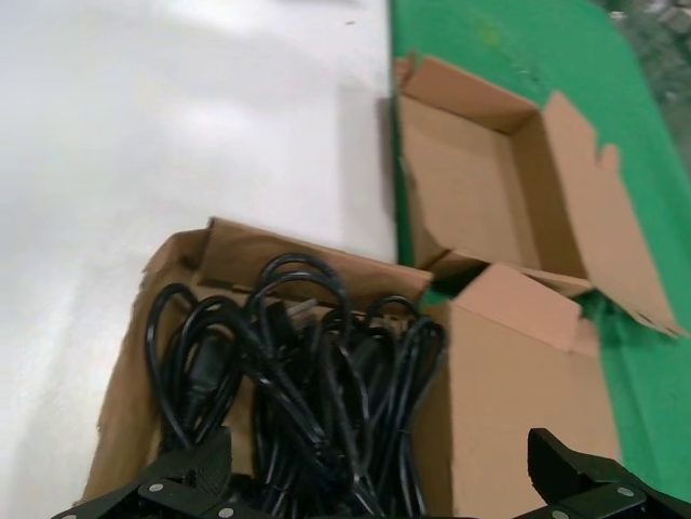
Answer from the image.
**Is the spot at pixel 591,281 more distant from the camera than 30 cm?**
yes

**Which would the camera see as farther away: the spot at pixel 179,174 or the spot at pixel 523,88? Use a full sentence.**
Measured from the camera, the farther of the spot at pixel 179,174 and the spot at pixel 523,88 is the spot at pixel 523,88.

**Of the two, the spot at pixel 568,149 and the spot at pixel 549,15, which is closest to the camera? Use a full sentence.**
Of the spot at pixel 568,149 and the spot at pixel 549,15, nearest the camera position is the spot at pixel 568,149.

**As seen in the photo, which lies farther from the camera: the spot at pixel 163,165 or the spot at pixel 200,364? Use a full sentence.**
Measured from the camera, the farther of the spot at pixel 163,165 and the spot at pixel 200,364 is the spot at pixel 163,165.

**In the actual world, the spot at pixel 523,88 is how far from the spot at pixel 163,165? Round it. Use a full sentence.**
The spot at pixel 523,88 and the spot at pixel 163,165 are 54 cm apart.

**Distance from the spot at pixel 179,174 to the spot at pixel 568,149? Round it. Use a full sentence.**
The straight-line distance between the spot at pixel 568,149 and the spot at pixel 179,174 is 47 cm.

